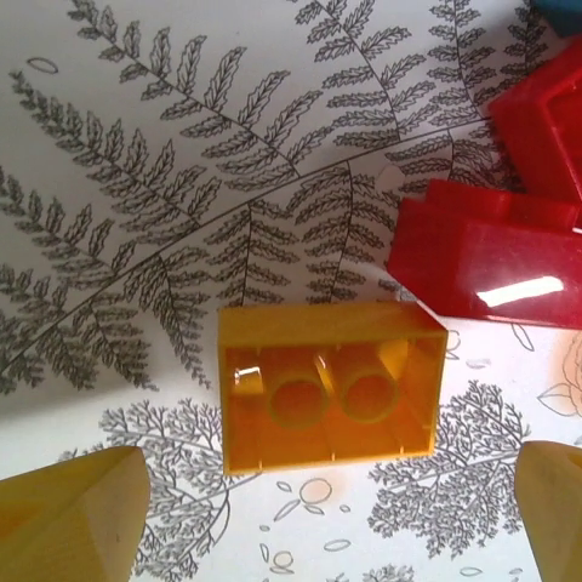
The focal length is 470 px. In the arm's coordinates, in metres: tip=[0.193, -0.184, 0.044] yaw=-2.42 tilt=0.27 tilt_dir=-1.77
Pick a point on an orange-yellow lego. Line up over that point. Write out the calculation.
Orange-yellow lego: at (335, 382)
Spot straight below the gripper: (321, 433)
Error right in the image: about 0.004 m
Error up in the image: about 0.012 m
Image right, in the arm's axes = (cos(yaw), sin(yaw)) = (cos(-2.42), sin(-2.42)) = (-0.751, -0.661)
Image up, in the arm's axes = (-sin(yaw), cos(yaw)) = (0.661, -0.751)
Move = error right * image right + error up * image up = 0.004 * (-0.751, -0.661) + 0.012 * (0.661, -0.751) = (0.005, -0.012) m
New position = tip + move = (0.193, -0.184) + (0.005, -0.012) = (0.198, -0.196) m
Length of the move = sqrt(0.005^2 + (-0.012)^2) = 0.013 m
Lined up before moving (within 0.02 m)? 0.013 < 0.02, so yes
